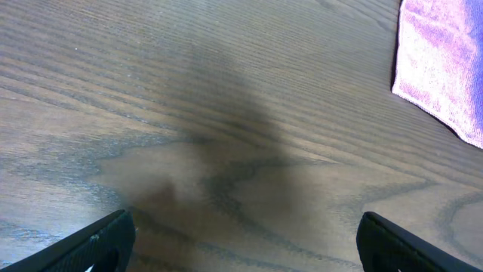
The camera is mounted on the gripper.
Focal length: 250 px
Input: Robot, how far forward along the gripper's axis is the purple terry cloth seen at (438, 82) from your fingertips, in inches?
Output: 8.5 inches.
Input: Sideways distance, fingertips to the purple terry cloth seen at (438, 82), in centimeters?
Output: 23.2 centimeters right.
